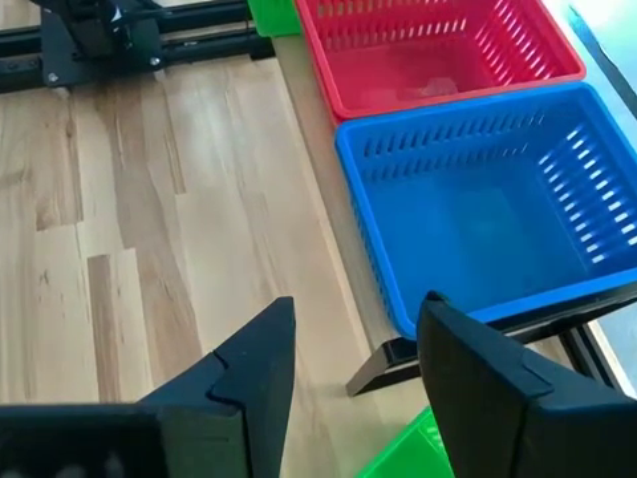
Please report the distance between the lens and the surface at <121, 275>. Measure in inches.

15.9 inches

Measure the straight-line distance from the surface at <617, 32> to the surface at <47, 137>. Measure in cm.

233.9 centimetres

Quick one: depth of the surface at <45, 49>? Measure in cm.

47.8 centimetres

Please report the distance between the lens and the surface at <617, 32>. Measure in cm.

191.3 centimetres

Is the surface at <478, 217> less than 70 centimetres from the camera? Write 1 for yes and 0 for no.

1

